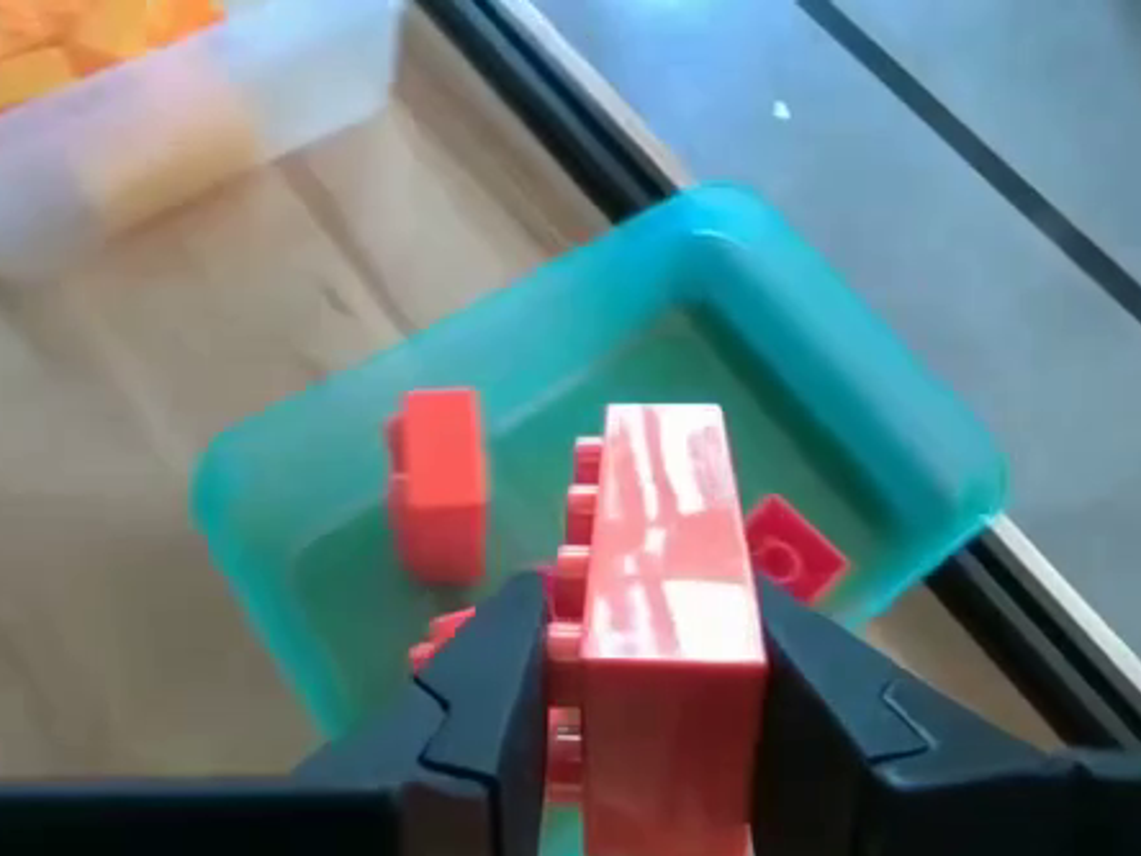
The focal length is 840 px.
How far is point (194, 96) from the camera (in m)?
0.27
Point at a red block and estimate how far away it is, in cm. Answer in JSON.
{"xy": [803, 564], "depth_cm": 25.2}
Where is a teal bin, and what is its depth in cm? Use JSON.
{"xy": [695, 309], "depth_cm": 30.1}
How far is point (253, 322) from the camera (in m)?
0.29
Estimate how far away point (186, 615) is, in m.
0.25
